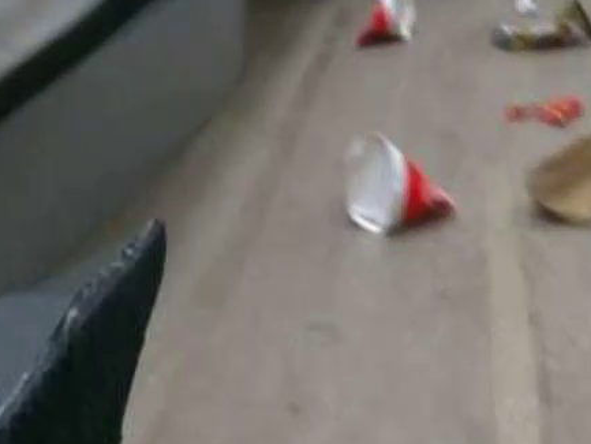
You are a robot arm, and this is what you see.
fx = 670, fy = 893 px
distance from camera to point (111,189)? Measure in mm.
934 millimeters.

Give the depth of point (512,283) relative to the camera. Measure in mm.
726 millimeters.

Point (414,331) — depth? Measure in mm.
687 millimeters.

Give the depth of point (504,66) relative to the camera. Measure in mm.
1190 millimeters.

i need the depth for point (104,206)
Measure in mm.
922 millimeters.

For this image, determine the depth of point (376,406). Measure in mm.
615 millimeters.

